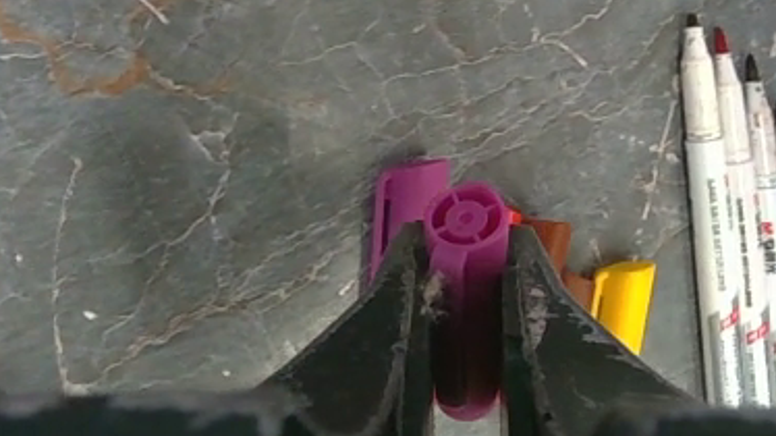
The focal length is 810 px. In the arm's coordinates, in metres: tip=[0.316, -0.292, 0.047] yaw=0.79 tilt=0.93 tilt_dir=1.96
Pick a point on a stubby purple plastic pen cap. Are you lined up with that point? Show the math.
Stubby purple plastic pen cap: pixel (467, 227)
Where the gripper would land if it went straight down: (401, 219)
Error right in the picture ≈ -0.015 m (as if seen from straight overhead; perspective puts the point's pixel right of the landing spot)
Error up in the picture ≈ 0.008 m
Picture right, in the arm's axes = (cos(yaw), sin(yaw)) = (cos(0.79), sin(0.79)) = (0.704, 0.710)
Picture up, in the arm's axes = (-sin(yaw), cos(yaw)) = (-0.710, 0.704)
Move = error right · picture right + error up · picture up = -0.015 · (0.704, 0.710) + 0.008 · (-0.710, 0.704) = (-0.016, -0.005) m
Goal = tip + move = (0.316, -0.292) + (-0.016, -0.005) = (0.300, -0.297) m
Distance to move = √((-0.016)² + (-0.005)²) = 0.017 m
Lined up (within 0.02 m)? 0.017 < 0.02, so yes
